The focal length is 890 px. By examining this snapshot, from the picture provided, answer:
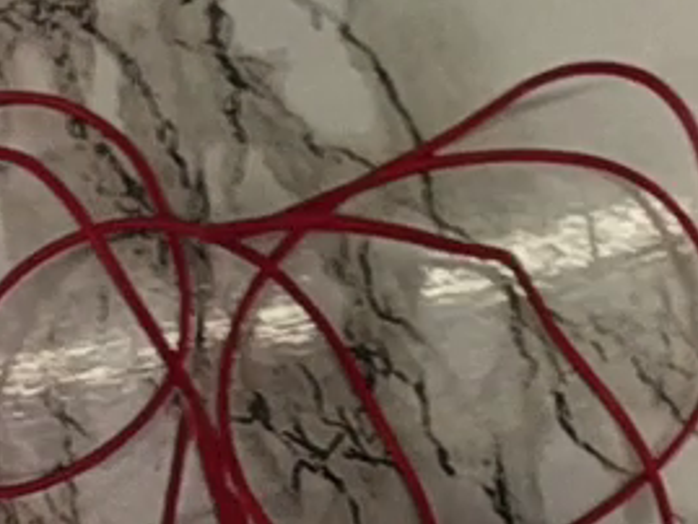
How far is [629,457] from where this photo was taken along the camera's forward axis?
13.8 cm

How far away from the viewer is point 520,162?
0.140m

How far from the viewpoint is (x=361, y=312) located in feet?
0.458

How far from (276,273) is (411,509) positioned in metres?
0.043

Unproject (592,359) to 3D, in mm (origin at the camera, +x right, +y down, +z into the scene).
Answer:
(38, 16, 139)

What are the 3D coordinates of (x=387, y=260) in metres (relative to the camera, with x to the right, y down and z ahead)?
(0.006, 0.000, 0.140)

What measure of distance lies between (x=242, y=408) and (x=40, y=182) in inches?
1.92

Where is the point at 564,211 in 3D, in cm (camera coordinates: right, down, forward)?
(3.4, -0.8, 13.9)

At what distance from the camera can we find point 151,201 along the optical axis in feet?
0.461

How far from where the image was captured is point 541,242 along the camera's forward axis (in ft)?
0.457

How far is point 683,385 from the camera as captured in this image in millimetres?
138

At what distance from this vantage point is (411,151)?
5.49 inches

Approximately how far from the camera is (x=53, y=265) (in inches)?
5.55

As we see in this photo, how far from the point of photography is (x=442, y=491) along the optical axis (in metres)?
0.139

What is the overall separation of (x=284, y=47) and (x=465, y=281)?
0.047 metres

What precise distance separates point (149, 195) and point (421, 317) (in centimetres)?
4.7
